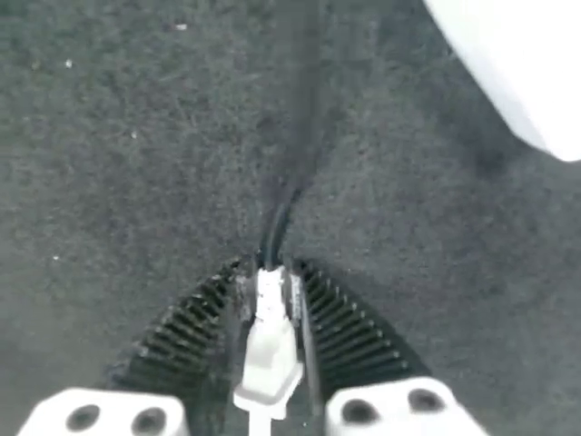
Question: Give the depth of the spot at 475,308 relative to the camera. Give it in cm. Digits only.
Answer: 12.7

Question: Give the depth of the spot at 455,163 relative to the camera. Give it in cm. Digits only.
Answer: 10.5

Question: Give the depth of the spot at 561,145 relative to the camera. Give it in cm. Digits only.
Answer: 8.7

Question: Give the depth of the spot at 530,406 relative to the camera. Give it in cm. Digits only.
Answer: 14.9

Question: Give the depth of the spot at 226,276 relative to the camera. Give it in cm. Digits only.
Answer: 11.3

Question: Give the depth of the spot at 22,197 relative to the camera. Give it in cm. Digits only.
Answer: 10.8

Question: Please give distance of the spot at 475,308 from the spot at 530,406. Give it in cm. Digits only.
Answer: 5.5

